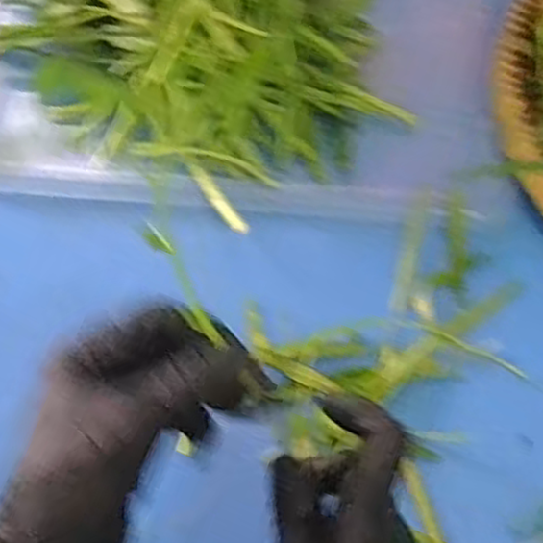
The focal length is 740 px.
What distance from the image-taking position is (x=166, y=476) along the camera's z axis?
1.368 feet

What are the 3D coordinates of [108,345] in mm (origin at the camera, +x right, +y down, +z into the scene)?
(-70, 32, 313)

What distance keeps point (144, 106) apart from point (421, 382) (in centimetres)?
25.3

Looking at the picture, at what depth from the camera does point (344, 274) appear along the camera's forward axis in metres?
0.48

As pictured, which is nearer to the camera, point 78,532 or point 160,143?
point 78,532

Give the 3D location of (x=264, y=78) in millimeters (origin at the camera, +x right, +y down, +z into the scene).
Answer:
(-5, -131, 505)

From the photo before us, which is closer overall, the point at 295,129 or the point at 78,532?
the point at 78,532

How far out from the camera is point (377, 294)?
1.576 ft

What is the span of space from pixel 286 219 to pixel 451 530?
208 millimetres

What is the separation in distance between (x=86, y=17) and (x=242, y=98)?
0.14 m

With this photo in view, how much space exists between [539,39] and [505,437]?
11.31 inches

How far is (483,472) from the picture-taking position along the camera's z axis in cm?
43.6

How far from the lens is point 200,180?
500 mm

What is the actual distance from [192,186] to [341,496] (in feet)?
0.80

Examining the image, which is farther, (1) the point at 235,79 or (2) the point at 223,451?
(1) the point at 235,79

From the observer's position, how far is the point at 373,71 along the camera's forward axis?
0.56 meters

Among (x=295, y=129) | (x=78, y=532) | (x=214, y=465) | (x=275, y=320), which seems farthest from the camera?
(x=295, y=129)

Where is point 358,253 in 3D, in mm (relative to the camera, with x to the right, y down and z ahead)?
(56, -12, 492)

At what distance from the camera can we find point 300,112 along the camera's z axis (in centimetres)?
51.9

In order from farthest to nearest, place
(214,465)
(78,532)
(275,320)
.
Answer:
(275,320)
(214,465)
(78,532)

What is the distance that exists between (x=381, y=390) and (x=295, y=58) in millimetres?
228

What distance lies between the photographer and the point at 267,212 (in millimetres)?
491

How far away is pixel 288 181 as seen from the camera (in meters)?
0.52
